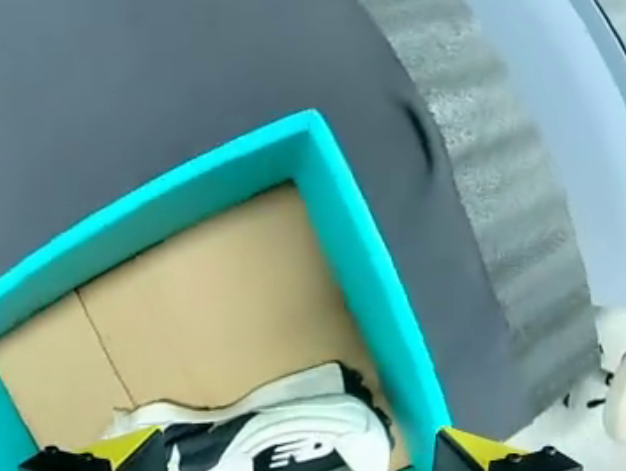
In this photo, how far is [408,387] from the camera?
0.201 meters

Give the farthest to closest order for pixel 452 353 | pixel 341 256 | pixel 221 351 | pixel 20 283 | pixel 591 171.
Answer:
pixel 591 171 → pixel 452 353 → pixel 221 351 → pixel 341 256 → pixel 20 283

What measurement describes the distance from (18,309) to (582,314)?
54.0 cm

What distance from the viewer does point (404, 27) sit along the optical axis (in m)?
0.320

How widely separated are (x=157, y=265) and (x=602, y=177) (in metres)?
0.746

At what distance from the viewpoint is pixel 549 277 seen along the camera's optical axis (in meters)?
0.330

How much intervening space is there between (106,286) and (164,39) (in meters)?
0.232

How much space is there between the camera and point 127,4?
29.4cm

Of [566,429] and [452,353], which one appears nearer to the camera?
[452,353]

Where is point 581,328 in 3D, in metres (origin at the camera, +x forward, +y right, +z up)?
(0.334, 0.307, -0.092)

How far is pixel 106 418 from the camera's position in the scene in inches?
10.70

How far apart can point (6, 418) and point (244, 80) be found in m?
0.396

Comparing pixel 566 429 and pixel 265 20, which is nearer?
pixel 265 20

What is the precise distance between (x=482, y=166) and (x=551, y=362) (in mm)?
221

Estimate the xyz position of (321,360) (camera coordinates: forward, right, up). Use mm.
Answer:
(294, 8, -102)

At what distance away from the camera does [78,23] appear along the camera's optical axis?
288 mm

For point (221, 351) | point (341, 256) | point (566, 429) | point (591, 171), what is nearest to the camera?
point (341, 256)

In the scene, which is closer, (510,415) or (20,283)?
(20,283)

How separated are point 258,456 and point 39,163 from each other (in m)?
0.324

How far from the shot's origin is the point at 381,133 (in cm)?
31.1

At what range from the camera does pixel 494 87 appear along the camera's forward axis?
0.329m

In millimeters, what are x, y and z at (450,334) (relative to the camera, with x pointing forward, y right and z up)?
(312, 125, -86)

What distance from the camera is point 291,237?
11.63 inches
